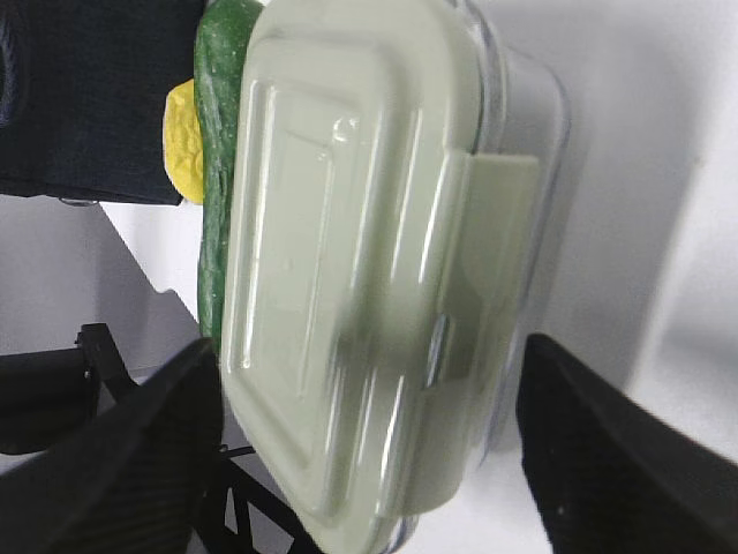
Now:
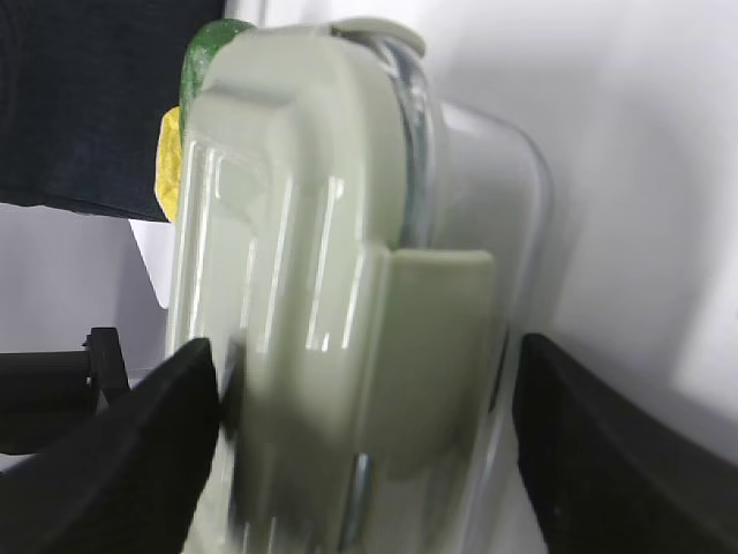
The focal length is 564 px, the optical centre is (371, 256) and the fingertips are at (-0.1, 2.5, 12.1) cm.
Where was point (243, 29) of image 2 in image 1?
[249, 3]
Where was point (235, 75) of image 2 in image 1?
[301, 20]
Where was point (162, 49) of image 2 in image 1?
[152, 36]
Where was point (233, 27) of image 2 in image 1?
[239, 1]
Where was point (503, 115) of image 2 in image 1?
[530, 53]
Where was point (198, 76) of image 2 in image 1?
[212, 48]
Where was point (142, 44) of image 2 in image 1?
[134, 32]
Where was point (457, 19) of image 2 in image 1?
out of view
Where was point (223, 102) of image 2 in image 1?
[285, 45]
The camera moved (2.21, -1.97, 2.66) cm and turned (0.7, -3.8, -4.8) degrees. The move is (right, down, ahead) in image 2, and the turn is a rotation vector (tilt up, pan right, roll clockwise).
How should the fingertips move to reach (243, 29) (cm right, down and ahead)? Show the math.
Match in image 1: (249, 3)
Lens distortion: small
Without the rotation = (249, 3) rotated by (-0.7, 3.8, 4.8) degrees = (309, 6)
Parallax in x = 309 − 243 = 66 px
Pixels from centre = 309 − 371 = -62 px
Depth = (focal length × move right − pixels from centre × move ahead) ÷ parallax = (564 × 2.21 − (-62) × 2.66) ÷ 66 = (1246.44 − (-164.92)) ÷ 66 = 1411.36 ÷ 66 = 21.4 cm
Right of the camera = (x − centre x) × depth ÷ focal length = (243 − 371) × 21.4 ÷ 564 = -4.9 cm
Down from the camera = (y − centre y) × depth ÷ focal length = (29 − 256) × 21.4 ÷ 564 = -8.6 cm
From the fingertips = (right, down, depth) − fingertips = (-4.9, -8.6, 21.4) − (-0.1, 2.5, 12.1) = (-4.8, -11.1, 9.3) cm
Is that point where the fingertips would close? no
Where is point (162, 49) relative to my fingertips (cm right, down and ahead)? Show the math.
Match in image 1: (152, 36)
Lens distortion: small
Without the rotation = (152, 36) rotated by (-0.7, 3.8, 4.8) degrees = (213, 33)
Parallax in x = 213 − 162 = 51 px
Pixels from centre = 213 − 371 = -158 px
Depth = (focal length × move right − pixels from centre × move ahead) ÷ parallax = (564 × 2.21 − (-158) × 2.66) ÷ 51 = (1246.44 − (-420.28)) ÷ 51 = 1666.72 ÷ 51 = 32.7 cm
Right of the camera ≈ -12.0 cm
Down from the camera ≈ -11.9 cm
From the fingertips = (right, down, depth) − fingertips = (-12.0, -11.9, 32.7) − (-0.1, 2.5, 12.1) = (-11.9, -14.4, 20.6) cm
Is that point where the fingertips would close? no
